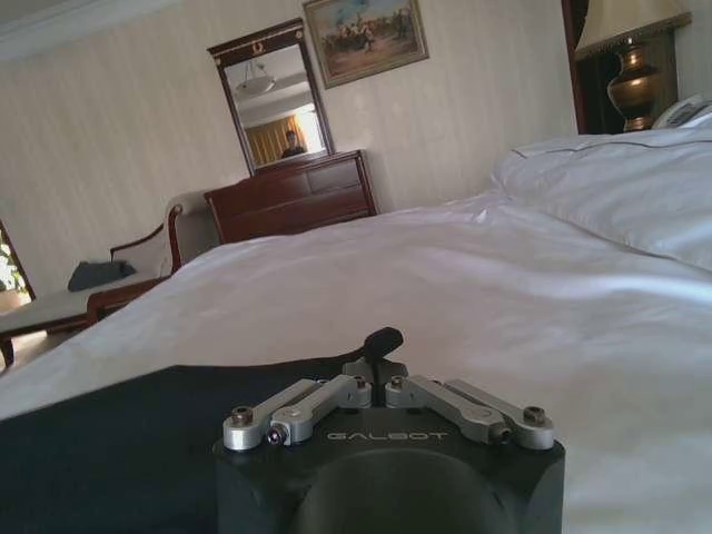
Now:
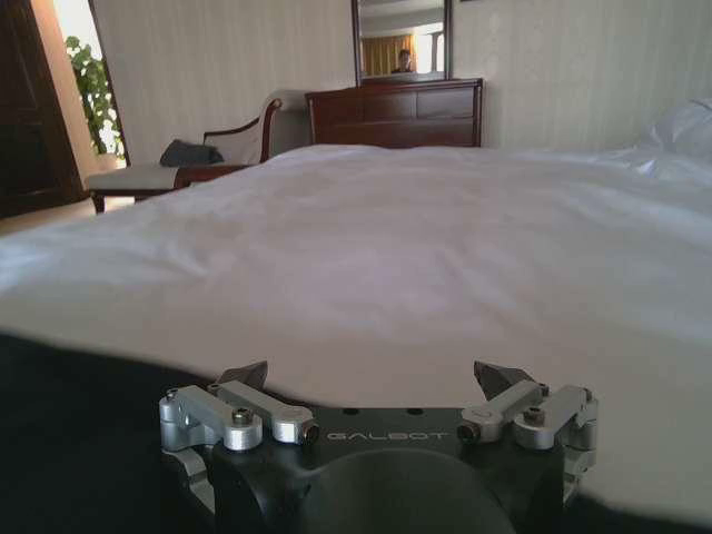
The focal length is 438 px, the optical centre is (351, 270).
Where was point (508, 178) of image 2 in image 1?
[377, 252]
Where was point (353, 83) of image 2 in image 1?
[247, 175]
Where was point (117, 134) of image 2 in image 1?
[14, 268]
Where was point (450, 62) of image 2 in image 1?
[329, 140]
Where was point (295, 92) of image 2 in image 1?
[193, 195]
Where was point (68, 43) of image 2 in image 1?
out of view
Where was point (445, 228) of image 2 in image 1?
[322, 315]
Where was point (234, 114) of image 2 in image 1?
[137, 224]
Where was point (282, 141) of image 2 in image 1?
[190, 242]
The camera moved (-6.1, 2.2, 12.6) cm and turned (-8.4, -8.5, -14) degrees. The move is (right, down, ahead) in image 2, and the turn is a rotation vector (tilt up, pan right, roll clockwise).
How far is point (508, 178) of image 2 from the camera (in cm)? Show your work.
Match in image 1: (377, 252)
Lens distortion: small
Without the rotation = (377, 252) rotated by (8.4, 8.5, 14) degrees = (455, 202)
Disparity in x = 455 - 508 = -53 px
Pixels from centre = 455 - 351 = 104 px
Depth = (focal length * move right - pixels from centre * move ahead) / disparity = (438 * (-6.1) - 104 * 12.6) / (-53) = (-2671.8 - 1310.4) / (-53) = -3982.2 / (-53) = 75.1 cm
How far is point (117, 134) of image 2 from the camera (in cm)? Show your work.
Match in image 1: (14, 268)
Lens distortion: small
Without the rotation = (14, 268) rotated by (8.4, 8.5, 14) degrees = (118, 138)
Disparity in y = 138 - 134 = 4 px, too small to triangulate
Depth by eye ~ 443.8 cm
